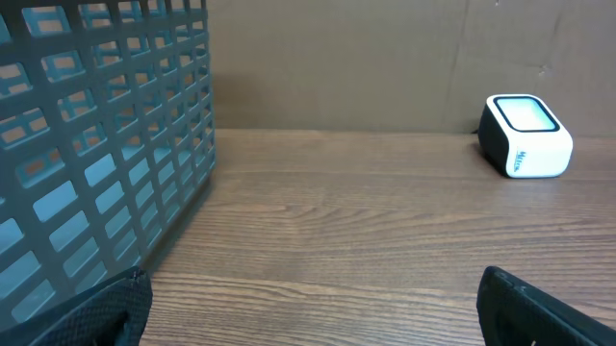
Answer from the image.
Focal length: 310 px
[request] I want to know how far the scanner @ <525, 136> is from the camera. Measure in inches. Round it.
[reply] 17 in
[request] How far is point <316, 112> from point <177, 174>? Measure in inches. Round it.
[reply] 14 in
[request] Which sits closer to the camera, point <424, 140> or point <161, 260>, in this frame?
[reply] point <161, 260>
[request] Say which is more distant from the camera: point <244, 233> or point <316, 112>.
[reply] point <316, 112>
